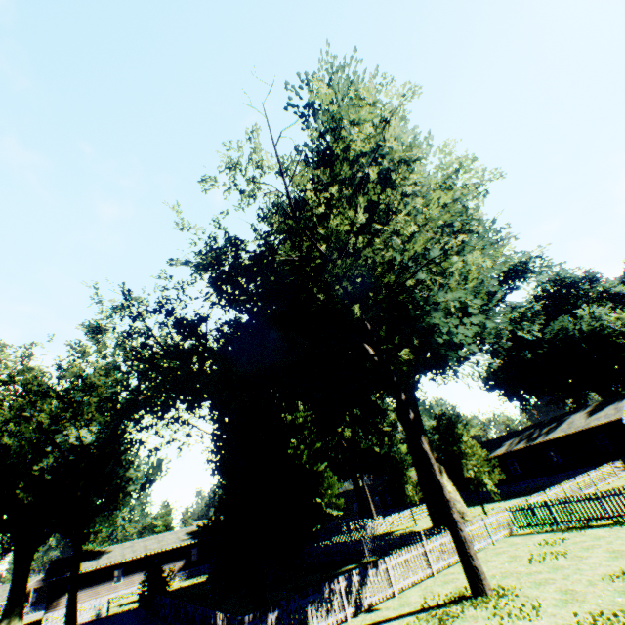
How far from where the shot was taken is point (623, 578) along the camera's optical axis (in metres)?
8.97

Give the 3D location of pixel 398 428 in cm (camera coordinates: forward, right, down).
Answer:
(6069, 1678, 2247)

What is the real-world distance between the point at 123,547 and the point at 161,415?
42279mm

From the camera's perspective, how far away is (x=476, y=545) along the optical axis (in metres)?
16.3

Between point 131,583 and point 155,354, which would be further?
point 131,583

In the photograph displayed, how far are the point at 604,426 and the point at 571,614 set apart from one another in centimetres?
3349

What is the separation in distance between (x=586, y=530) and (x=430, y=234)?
15.8 meters

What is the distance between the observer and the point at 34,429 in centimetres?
2998

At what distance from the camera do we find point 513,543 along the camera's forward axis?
16047 millimetres

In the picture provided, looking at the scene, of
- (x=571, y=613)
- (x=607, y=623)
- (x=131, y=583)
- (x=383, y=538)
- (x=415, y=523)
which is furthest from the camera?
(x=131, y=583)

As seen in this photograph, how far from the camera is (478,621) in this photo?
8883mm

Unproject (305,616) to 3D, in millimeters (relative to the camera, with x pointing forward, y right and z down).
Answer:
(11188, -262, 10890)

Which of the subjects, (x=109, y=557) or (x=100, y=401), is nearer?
(x=100, y=401)

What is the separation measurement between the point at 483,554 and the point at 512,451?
28750mm

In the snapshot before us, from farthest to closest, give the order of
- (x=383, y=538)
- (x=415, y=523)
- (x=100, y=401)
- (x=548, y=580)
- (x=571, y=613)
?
(x=415, y=523) → (x=100, y=401) → (x=383, y=538) → (x=548, y=580) → (x=571, y=613)

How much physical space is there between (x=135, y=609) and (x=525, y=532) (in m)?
35.2

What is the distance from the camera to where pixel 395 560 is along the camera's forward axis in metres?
13.9

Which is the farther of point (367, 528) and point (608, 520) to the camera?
point (367, 528)

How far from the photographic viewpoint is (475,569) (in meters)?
10.8

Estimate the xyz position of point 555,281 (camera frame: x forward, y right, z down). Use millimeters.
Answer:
(54219, 42104, -5337)

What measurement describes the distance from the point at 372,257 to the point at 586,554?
13850mm

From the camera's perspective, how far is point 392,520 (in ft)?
126

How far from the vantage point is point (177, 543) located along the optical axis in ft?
155
